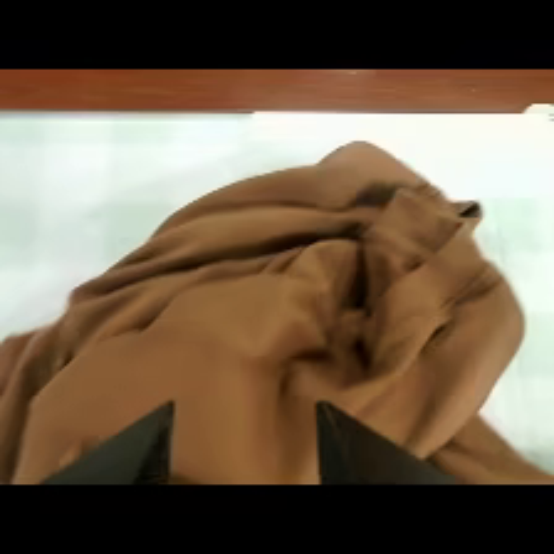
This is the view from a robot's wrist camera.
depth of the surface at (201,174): 36.5cm
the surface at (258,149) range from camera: 37.5cm
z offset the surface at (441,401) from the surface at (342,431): 14.0cm
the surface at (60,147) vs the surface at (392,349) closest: The surface at (392,349)
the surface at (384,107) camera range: 39.1cm
